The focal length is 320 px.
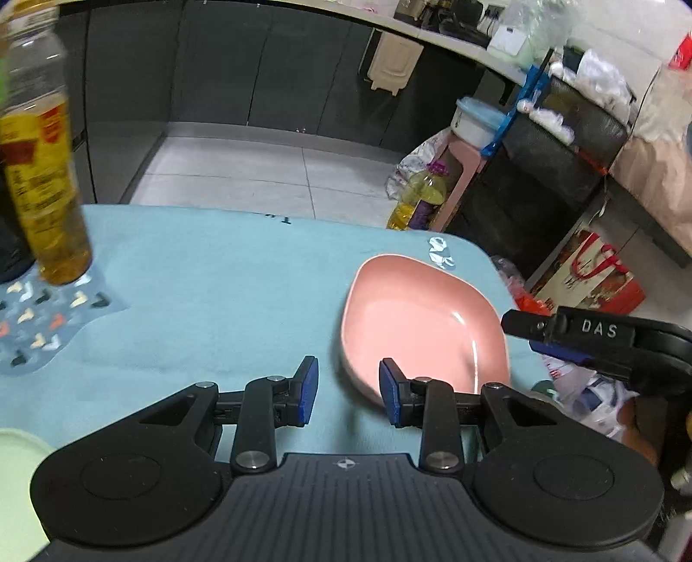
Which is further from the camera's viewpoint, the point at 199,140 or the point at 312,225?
the point at 199,140

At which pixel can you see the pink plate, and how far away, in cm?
(414, 320), 27.2 cm

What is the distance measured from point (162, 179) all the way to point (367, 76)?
0.967 metres

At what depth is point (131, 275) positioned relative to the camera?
0.217 m

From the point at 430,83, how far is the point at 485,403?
5.306ft

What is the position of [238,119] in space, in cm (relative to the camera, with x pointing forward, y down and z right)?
(130.8, -79.1, -49.6)

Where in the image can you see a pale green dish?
(17, 483)

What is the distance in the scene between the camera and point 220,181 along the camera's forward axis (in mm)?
1169

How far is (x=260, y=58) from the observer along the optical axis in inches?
43.35

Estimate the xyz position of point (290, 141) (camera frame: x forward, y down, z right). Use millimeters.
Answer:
(1458, -725, -267)

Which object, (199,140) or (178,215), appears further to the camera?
(199,140)

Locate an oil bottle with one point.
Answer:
[47,172]

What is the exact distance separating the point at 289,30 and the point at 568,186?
1213 millimetres

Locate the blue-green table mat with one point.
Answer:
[207, 302]

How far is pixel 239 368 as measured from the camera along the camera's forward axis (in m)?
0.203

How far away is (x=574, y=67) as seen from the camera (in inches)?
22.03

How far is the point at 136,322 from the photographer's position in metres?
0.195

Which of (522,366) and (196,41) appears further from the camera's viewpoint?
(196,41)

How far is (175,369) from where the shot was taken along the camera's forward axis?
0.186m

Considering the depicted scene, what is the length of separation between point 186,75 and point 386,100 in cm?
92.9

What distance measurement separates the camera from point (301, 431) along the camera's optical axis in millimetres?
188
